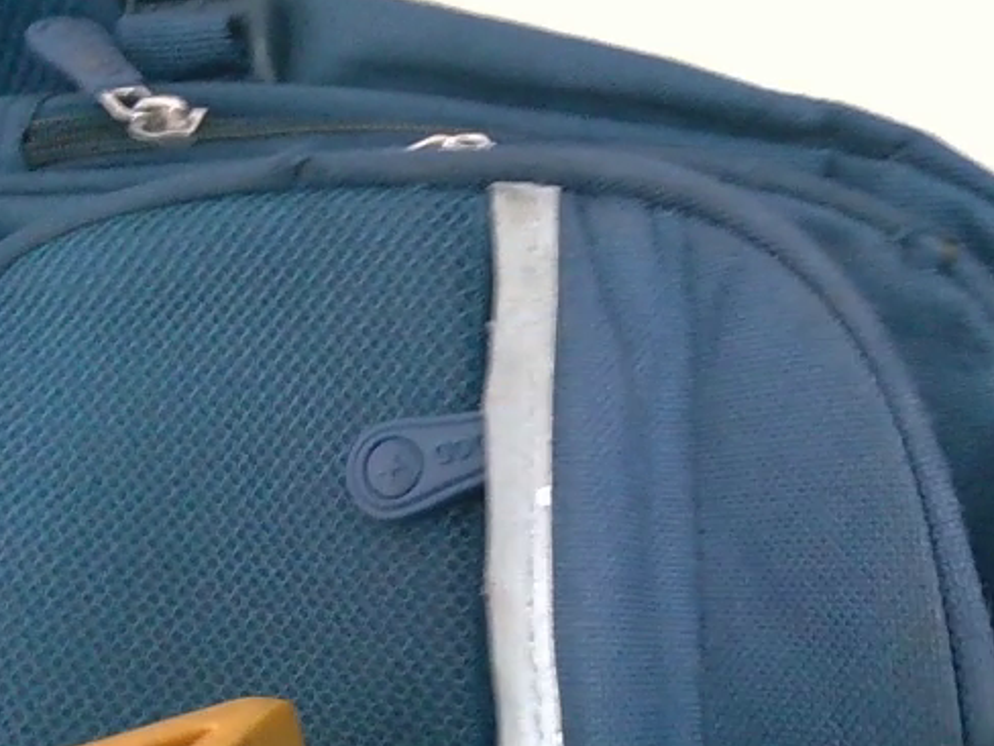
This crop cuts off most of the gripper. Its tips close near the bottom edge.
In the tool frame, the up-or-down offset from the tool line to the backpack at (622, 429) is 0.031 m up.
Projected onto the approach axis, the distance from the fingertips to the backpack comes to 0.018 m.
